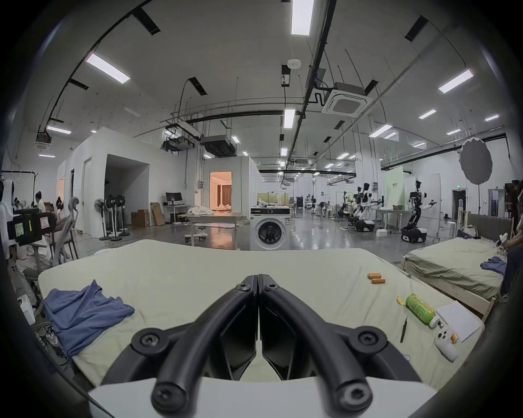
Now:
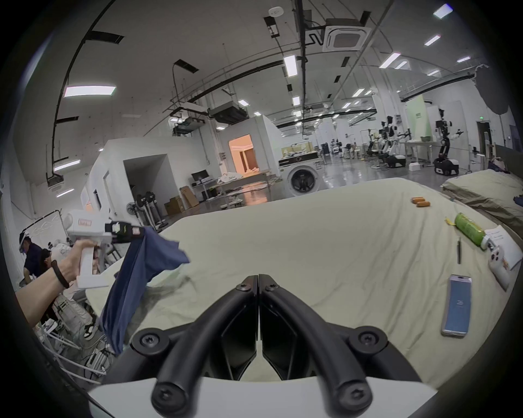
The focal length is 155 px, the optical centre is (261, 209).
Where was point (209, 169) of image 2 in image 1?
[184, 193]
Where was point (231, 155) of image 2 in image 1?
[209, 186]
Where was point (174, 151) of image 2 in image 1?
[157, 164]
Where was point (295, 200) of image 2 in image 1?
[261, 255]
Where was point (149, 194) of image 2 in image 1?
[120, 198]
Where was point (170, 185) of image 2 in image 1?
[143, 196]
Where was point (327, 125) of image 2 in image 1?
[307, 180]
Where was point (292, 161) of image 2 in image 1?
[264, 212]
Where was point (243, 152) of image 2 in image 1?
[221, 186]
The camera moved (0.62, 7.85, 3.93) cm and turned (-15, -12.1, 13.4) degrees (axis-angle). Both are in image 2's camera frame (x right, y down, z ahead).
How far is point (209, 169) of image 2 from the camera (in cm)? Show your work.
Match in image 1: (184, 193)
Lens distortion: too large to triangulate
Estimated depth ≈ 695.0 cm
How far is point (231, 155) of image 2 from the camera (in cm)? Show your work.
Match in image 1: (209, 186)
Lens distortion: small
Without the rotation = (209, 186) rotated by (15, 12.1, -13.4) degrees = (233, 154)
Disparity in x = 233 - 231 = 2 px, too small to triangulate
Estimated depth ≈ 729.6 cm
